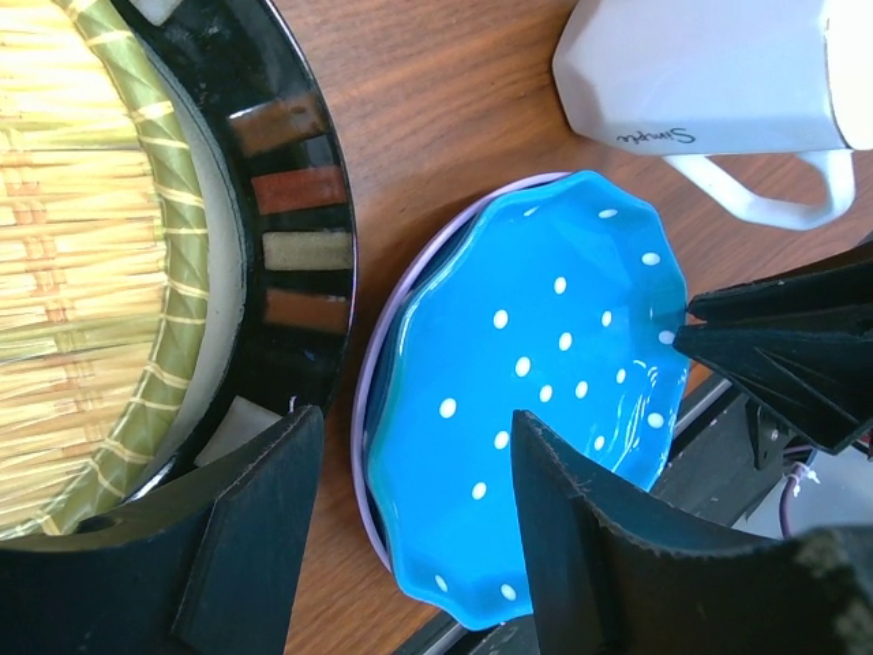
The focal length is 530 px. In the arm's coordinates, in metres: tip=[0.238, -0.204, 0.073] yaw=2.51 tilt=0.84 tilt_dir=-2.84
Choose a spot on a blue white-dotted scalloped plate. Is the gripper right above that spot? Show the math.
Blue white-dotted scalloped plate: pixel (547, 313)
Going straight down, the gripper lands at: (355, 385)
Gap right in the picture: about 0.095 m
Gap up in the picture: about 0.015 m
Picture right, in the arm's axes = (cos(yaw), sin(yaw)) = (cos(2.51), sin(2.51)) = (-0.807, 0.590)
Picture up, in the arm's axes = (-sin(yaw), cos(yaw)) = (-0.590, -0.807)
Move = gap right * picture right + gap up * picture up = 0.095 * (-0.807, 0.590) + 0.015 * (-0.590, -0.807) = (-0.086, 0.044) m
New position = tip + move = (0.238, -0.204) + (-0.086, 0.044) = (0.152, -0.160) m
Distance to move = sqrt((-0.086)^2 + 0.044^2) = 0.097 m
Lined up (within 0.02 m)? 0.097 >= 0.02, so no
